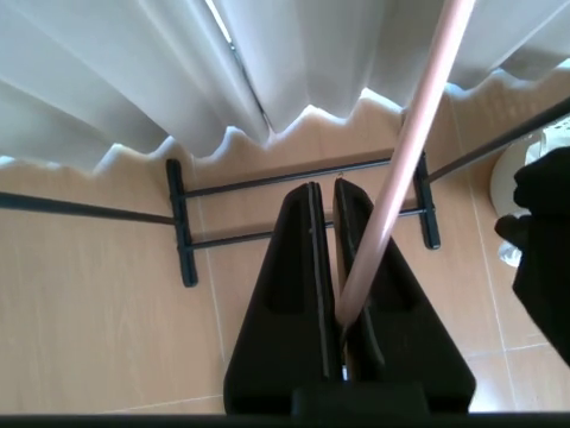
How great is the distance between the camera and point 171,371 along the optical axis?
1208 mm

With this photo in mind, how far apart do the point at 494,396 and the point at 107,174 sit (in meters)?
1.42

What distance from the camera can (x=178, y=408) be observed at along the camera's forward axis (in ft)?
3.88

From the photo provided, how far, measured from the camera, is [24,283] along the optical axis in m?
1.30

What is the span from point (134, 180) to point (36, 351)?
63.8cm

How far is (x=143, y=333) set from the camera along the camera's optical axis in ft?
4.06

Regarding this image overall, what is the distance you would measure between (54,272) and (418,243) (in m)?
1.20

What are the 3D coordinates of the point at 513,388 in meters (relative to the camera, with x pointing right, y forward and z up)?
(0.693, 1.130, -0.528)

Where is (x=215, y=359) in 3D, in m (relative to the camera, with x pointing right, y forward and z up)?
(-0.217, 1.204, -0.457)

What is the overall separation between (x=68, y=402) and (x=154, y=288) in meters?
0.44

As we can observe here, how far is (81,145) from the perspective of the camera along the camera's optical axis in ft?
3.57

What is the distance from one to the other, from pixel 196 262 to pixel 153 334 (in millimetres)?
266

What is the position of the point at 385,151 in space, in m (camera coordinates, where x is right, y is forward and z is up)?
(0.321, 1.219, 0.198)

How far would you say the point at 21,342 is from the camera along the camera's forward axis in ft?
4.14

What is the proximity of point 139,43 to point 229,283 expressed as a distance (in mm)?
788

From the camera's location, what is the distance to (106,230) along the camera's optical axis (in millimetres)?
1301

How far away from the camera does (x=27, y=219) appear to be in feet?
4.37

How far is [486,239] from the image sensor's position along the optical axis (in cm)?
117.9
